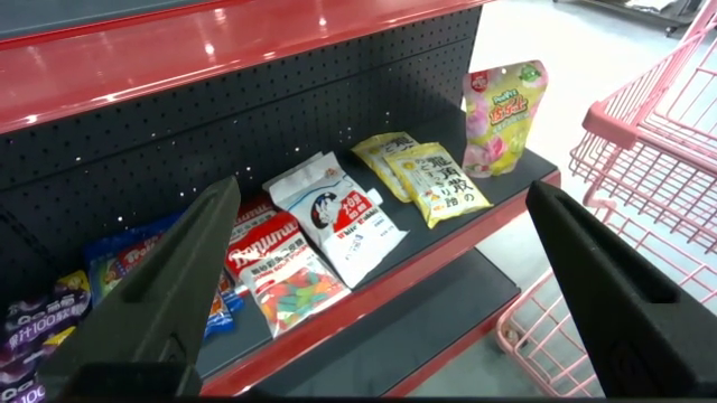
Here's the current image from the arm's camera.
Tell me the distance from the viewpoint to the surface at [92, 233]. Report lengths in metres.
Depth: 0.562 metres.

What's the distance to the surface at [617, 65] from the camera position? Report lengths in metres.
Roughly 2.321 metres from the viewpoint.

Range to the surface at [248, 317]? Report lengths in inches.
Somewhere near 20.2 inches.

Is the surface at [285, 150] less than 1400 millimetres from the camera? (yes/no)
Yes

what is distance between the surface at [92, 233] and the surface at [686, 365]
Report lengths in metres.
Just about 0.677 metres.

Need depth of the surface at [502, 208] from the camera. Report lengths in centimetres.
That's 66.9 centimetres.

